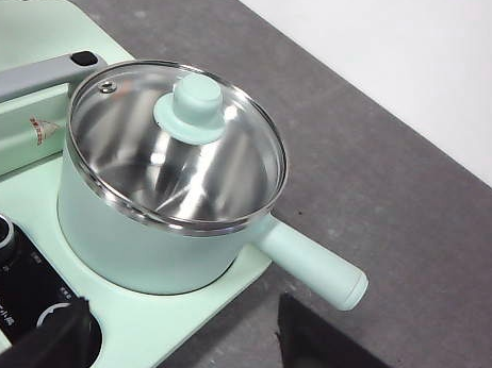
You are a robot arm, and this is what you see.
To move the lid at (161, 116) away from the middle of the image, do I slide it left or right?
Left
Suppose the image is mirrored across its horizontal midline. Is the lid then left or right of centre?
Left
